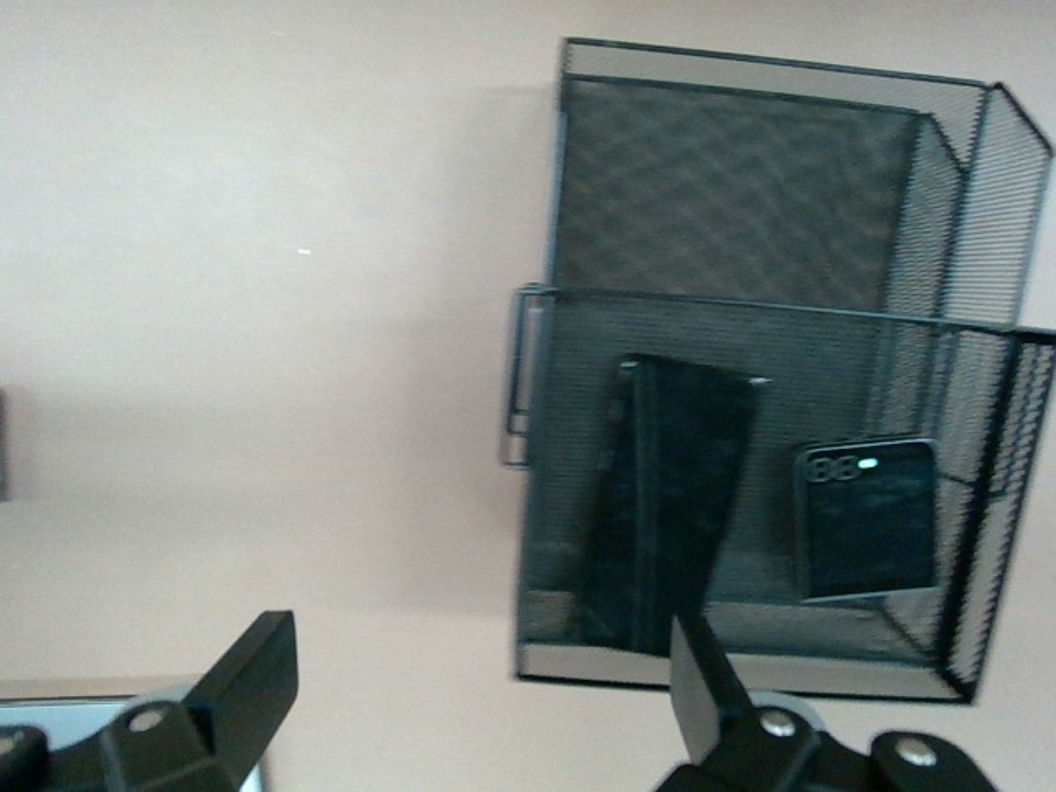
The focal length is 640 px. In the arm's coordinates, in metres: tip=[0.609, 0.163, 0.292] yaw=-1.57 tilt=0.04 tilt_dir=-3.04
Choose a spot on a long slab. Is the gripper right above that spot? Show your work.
Long slab: at (669, 504)
Going straight down, the gripper lands at: (511, 417)
Offset right in the picture ≈ 0.082 m
Offset up in the picture ≈ -0.020 m
Picture right, in the arm's axes = (cos(yaw), sin(yaw)) = (cos(-1.57), sin(-1.57)) = (0.001, -1.000)
Picture up, in the arm's axes = (-sin(yaw), cos(yaw)) = (1.000, 0.001)
Move = offset right · picture right + offset up · picture up = 0.082 · (0.001, -1.000) + (-0.020) · (1.000, 0.001) = (-0.020, -0.082) m
Target = tip + move = (0.609, 0.163) + (-0.020, -0.082) = (0.589, 0.081) m
Distance to move = √((-0.020)² + (-0.082)²) = 0.084 m
Lined up (within 0.02 m)? 0.084 ≥ 0.02, so no
